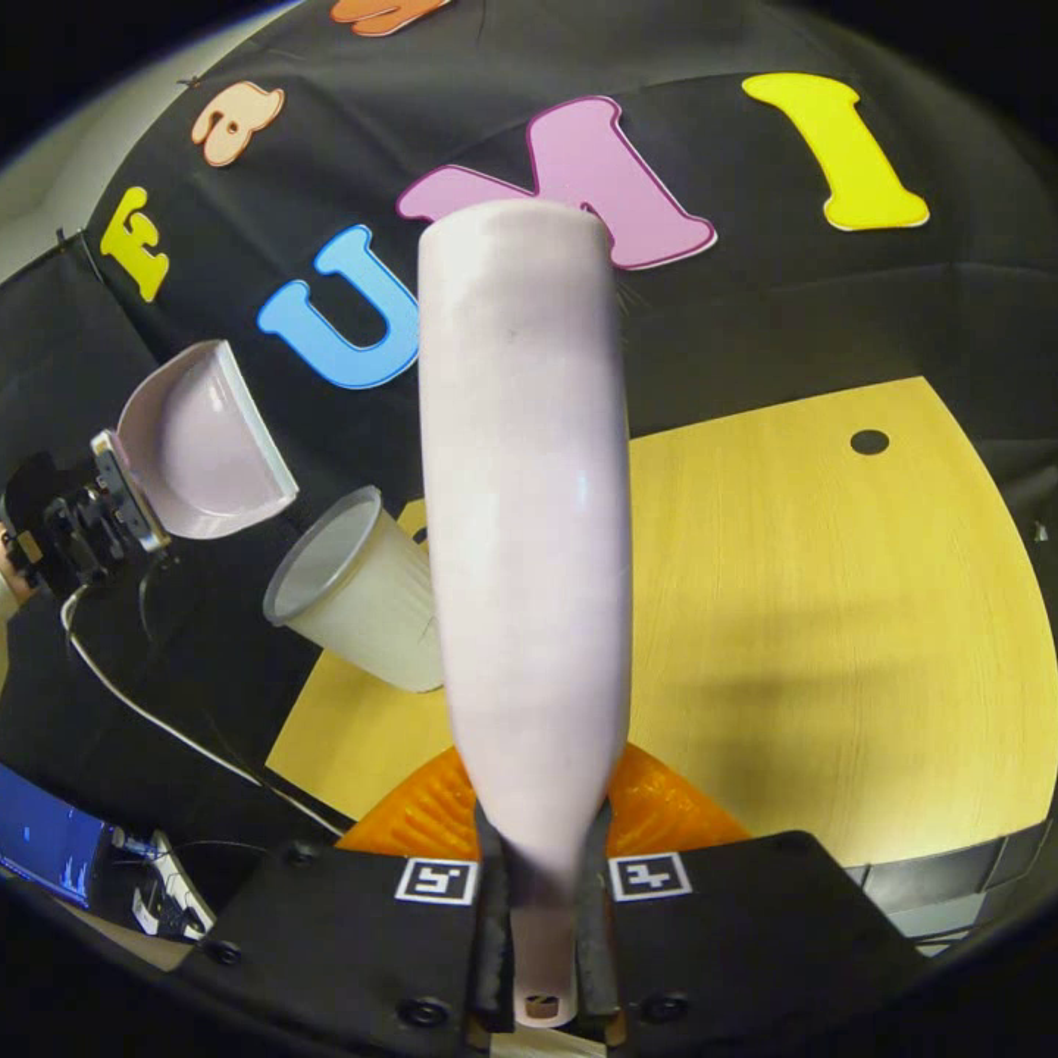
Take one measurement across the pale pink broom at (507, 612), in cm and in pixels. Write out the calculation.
Actual size ≈ 3.9 cm
Edge pixels: (436, 617), (631, 605)
Size in pixels = √((631 - 436)² + (617 - 605)²) = 195 px
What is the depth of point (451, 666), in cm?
9.0
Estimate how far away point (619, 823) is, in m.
0.084
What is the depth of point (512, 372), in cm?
7.2
